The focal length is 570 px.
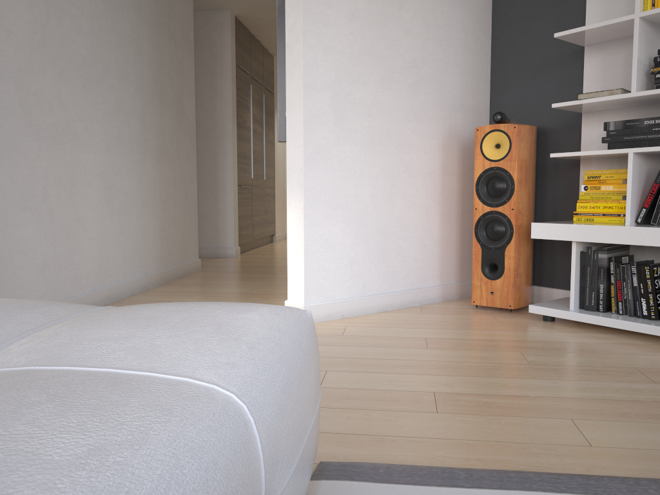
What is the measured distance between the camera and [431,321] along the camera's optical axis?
290 cm

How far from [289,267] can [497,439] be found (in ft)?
5.29

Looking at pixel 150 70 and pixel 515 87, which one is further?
pixel 150 70

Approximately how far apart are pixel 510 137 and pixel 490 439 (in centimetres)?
194

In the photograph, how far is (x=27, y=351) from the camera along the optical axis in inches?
30.6

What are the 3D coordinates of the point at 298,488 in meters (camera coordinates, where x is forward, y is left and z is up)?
(0.89, 0.05, -0.38)

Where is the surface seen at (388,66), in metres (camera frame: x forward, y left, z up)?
(3.06, -0.31, 0.97)

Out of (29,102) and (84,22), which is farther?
(84,22)

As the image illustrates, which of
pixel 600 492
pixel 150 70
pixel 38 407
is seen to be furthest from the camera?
pixel 150 70

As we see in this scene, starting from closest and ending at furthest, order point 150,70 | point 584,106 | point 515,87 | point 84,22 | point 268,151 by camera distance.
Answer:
point 584,106 → point 84,22 → point 515,87 → point 150,70 → point 268,151

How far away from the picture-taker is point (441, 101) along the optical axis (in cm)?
333

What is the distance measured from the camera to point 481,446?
1.45m

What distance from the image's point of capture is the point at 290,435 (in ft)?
2.71

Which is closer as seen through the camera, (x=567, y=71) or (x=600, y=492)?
(x=600, y=492)

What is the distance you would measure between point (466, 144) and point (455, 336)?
140 centimetres

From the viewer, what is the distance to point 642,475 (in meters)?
1.30

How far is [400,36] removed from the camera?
10.2 ft

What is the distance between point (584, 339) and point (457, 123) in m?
1.50

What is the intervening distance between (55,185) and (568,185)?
2747 millimetres

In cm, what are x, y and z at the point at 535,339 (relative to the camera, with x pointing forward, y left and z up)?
(252, -91, -41)

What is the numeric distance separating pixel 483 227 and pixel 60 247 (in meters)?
2.25

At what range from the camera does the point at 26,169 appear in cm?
266

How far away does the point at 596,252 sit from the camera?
272 centimetres
